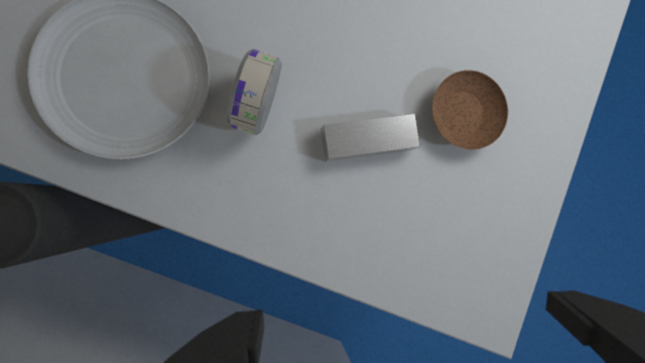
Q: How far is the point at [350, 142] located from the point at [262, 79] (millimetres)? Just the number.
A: 123
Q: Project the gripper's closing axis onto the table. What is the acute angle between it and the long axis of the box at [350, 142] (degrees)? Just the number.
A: 5
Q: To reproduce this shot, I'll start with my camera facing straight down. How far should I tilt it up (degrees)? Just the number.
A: 8
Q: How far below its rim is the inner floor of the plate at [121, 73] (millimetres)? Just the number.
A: 14
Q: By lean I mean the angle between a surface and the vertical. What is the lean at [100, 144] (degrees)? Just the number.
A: 66
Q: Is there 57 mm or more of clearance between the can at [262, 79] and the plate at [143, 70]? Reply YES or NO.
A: NO.
